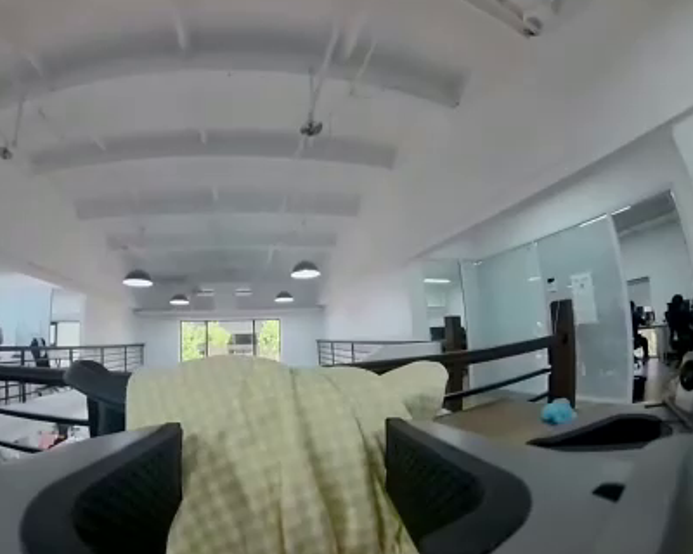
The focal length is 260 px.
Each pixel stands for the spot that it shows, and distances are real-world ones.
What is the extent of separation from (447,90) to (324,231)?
381.6cm

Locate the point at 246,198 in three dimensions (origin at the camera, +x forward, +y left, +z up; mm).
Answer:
(4557, 1804, 1507)

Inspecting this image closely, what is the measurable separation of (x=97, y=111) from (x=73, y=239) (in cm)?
285.5

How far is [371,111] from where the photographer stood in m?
3.084

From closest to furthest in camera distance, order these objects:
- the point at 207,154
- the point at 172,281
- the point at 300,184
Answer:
the point at 207,154, the point at 300,184, the point at 172,281

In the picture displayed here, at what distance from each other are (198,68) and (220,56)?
0.240 metres

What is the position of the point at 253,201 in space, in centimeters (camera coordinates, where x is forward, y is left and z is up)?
(462.4, 168.9, 144.6)

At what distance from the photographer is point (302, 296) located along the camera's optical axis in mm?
6921

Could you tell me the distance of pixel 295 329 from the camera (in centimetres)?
678.8

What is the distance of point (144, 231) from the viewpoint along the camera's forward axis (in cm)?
435.4

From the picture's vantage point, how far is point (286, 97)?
2.674 meters

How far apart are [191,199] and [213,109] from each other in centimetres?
212.9

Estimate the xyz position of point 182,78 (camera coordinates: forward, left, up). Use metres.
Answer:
(2.037, 1.568, 2.132)

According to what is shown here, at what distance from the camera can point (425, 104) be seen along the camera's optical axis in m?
2.881

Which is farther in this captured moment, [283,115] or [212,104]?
[283,115]

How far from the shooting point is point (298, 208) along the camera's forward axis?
495.8 cm

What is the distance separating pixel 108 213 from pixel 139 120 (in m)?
2.319

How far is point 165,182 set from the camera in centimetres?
356.3

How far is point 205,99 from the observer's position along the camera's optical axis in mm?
2404

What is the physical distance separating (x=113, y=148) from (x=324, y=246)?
190.74 inches

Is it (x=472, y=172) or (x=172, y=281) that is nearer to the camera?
(x=472, y=172)

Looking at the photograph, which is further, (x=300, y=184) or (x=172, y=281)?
(x=172, y=281)

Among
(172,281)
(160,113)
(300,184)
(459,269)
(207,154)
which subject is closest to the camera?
(160,113)
